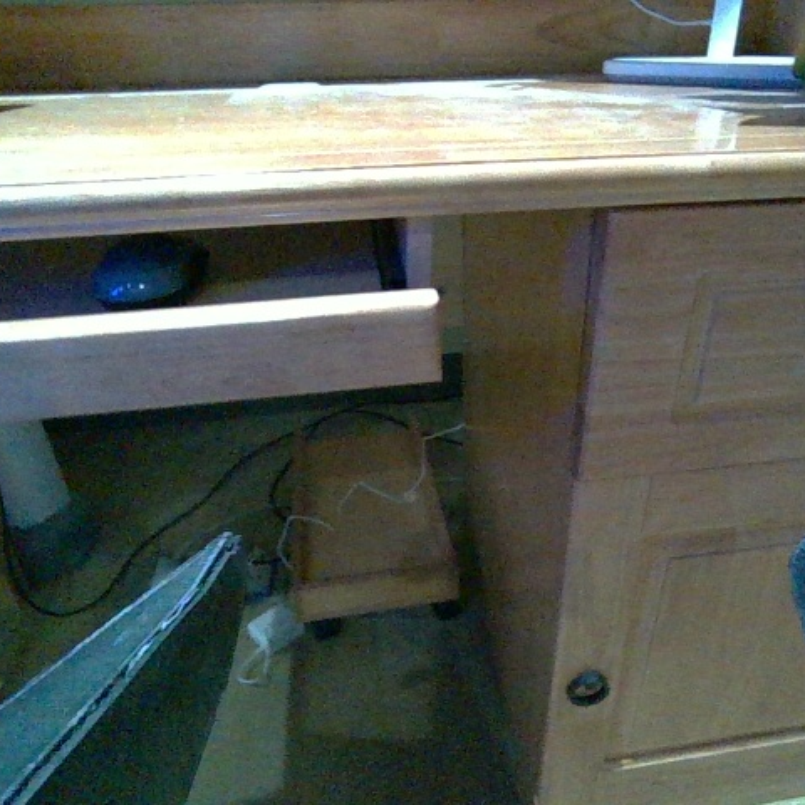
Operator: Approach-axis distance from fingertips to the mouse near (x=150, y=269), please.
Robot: 10.1 inches
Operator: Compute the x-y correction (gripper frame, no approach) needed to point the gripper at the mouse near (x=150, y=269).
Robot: left by 6.6 inches and down by 1.5 inches
